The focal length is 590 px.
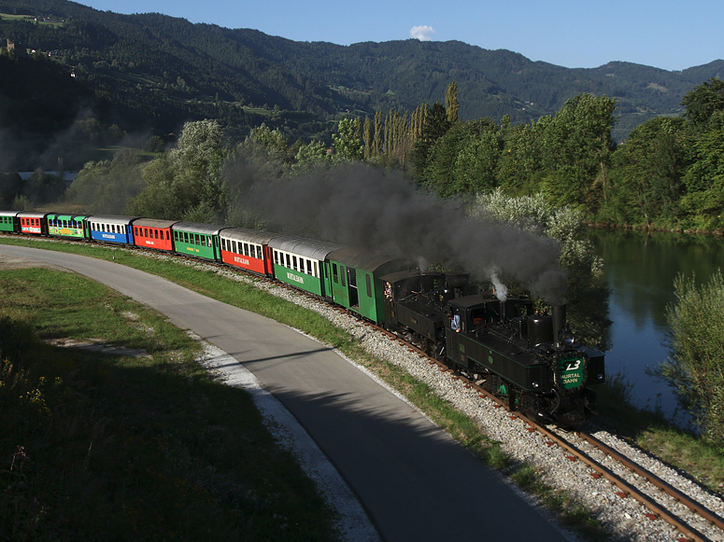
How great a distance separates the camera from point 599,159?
69.7 meters

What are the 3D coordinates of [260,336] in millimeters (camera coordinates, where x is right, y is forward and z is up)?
(-4052, 23441, -2594)

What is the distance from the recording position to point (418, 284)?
20077mm

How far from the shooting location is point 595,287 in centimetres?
3058

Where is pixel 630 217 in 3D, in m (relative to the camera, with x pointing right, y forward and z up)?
(28.66, 65.48, 5.72)

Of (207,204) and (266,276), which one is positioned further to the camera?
(207,204)

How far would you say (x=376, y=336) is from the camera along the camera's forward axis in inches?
877

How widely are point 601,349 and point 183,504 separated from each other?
2398cm

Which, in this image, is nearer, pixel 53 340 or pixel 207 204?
pixel 53 340

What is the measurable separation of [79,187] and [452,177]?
159 feet

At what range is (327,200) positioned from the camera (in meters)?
34.9

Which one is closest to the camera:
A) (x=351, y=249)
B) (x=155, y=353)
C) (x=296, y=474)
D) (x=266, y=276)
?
(x=296, y=474)

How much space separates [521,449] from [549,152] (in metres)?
64.2

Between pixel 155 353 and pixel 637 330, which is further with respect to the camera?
pixel 637 330

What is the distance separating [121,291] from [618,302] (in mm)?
29174

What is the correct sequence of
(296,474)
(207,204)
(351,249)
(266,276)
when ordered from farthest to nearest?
1. (207,204)
2. (266,276)
3. (351,249)
4. (296,474)

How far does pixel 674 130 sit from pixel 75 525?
6940 centimetres

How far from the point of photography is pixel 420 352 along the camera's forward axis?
66.5 ft

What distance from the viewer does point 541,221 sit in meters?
30.1

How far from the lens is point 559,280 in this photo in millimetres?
16109

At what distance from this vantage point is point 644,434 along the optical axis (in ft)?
54.9

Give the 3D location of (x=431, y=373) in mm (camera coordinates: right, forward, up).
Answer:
(2108, 18421, -3152)

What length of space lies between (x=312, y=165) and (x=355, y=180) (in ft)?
51.7
